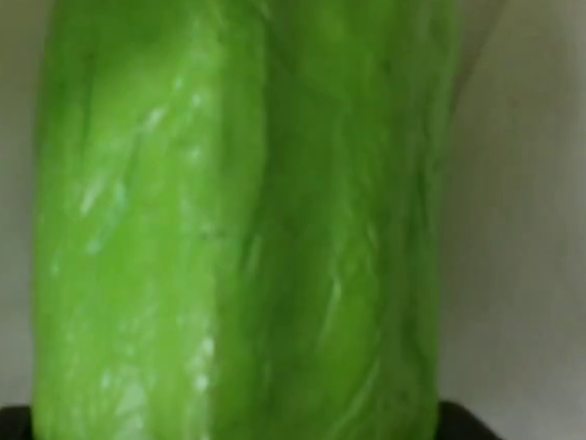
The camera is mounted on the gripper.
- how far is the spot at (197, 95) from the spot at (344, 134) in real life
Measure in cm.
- That's roughly 1.4 cm.
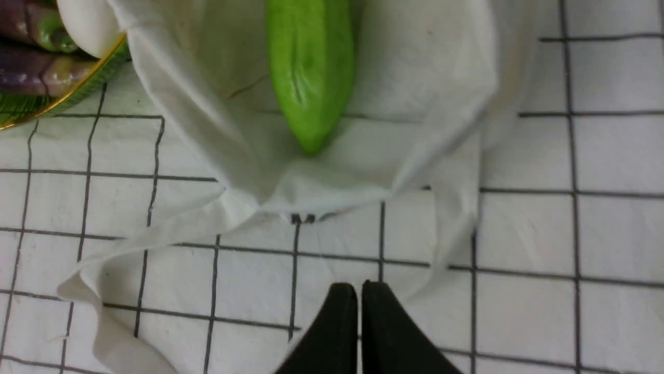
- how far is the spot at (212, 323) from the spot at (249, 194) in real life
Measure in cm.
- That's roughly 10.2 cm.
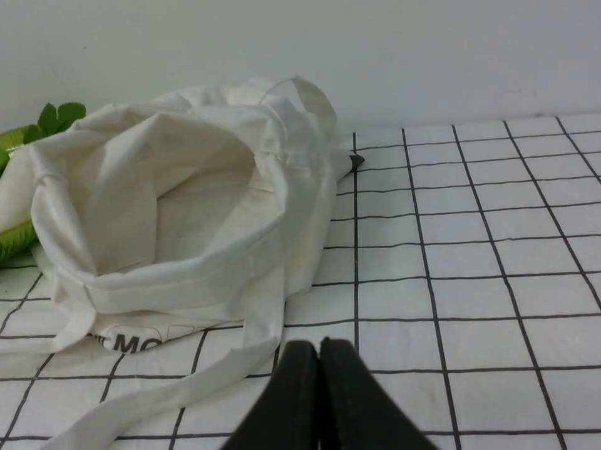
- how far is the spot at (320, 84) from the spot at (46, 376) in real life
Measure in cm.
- That's roughly 36.2 cm.
